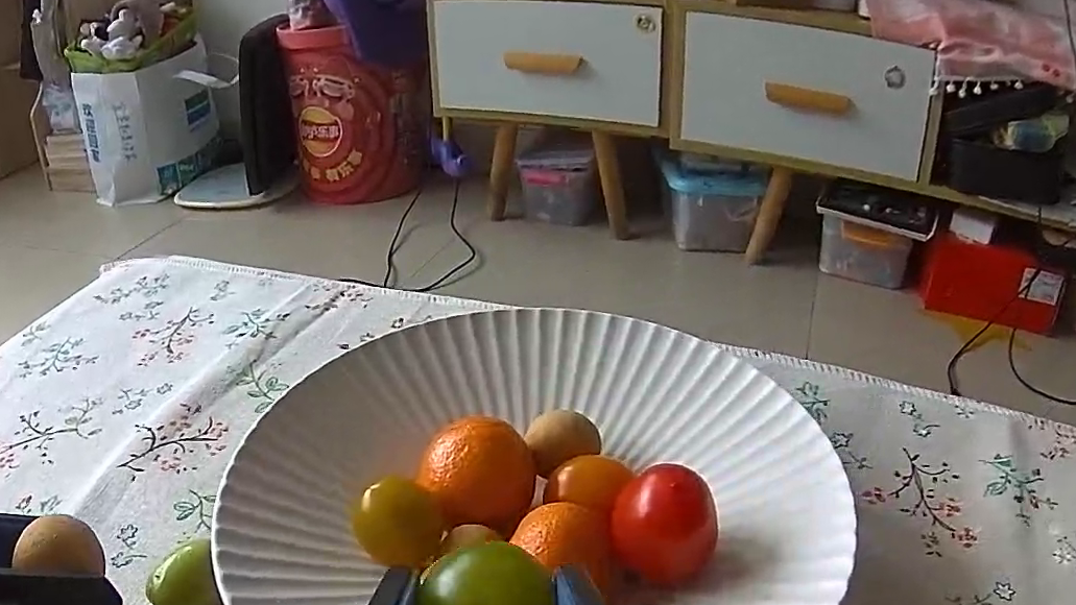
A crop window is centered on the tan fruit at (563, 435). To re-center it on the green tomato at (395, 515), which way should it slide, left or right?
left

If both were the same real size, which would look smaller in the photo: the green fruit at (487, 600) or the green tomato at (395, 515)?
the green tomato

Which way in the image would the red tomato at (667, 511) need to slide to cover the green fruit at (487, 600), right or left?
left

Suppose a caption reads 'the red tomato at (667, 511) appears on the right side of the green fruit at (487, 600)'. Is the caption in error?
no

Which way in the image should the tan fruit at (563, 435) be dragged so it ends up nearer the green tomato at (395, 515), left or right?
left

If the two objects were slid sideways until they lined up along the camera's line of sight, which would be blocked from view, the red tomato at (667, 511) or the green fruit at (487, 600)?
the red tomato

